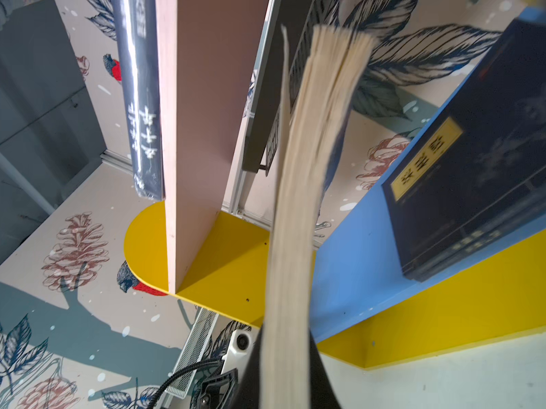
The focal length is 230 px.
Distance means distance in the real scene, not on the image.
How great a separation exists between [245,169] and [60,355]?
0.673 meters

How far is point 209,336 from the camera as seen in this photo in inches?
27.09

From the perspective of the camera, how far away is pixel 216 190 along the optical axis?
1.364 ft

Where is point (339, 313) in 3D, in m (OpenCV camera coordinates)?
(0.104, 0.159, 0.356)

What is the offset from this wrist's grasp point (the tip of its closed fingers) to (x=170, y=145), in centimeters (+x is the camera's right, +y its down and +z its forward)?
(-8.4, -9.3, 9.2)

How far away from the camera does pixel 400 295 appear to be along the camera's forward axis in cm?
24.5

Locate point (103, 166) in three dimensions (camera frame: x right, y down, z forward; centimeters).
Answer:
(-64.3, -13.5, 91.0)

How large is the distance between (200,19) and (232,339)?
38.3 centimetres

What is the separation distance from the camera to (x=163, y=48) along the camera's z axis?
137mm

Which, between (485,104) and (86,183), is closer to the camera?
(485,104)

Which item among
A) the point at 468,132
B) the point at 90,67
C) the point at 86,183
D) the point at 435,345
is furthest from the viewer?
the point at 86,183

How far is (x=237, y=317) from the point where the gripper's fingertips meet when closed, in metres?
0.373

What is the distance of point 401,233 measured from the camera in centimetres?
23.5

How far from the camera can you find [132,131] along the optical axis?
18.4 cm

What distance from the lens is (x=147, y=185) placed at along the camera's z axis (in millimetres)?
220

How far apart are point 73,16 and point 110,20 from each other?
0.347ft

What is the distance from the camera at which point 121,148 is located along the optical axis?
881 mm

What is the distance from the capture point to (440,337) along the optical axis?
321mm

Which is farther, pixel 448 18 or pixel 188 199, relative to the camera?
pixel 448 18

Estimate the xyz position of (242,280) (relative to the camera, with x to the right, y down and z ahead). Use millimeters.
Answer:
(-60, 145, 474)

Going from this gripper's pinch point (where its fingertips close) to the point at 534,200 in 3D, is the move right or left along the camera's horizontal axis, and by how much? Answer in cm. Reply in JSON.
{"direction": "right", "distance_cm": 16.1}

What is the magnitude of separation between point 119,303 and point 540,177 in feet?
2.972

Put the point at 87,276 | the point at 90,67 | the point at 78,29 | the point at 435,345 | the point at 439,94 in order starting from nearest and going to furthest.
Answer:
the point at 435,345
the point at 439,94
the point at 78,29
the point at 90,67
the point at 87,276

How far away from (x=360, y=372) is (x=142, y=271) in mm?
468

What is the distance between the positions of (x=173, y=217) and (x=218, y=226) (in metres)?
0.279

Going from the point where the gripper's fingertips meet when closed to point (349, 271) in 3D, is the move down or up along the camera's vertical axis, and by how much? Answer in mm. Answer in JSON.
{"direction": "down", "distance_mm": 54}

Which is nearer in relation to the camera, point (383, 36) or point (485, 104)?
point (485, 104)
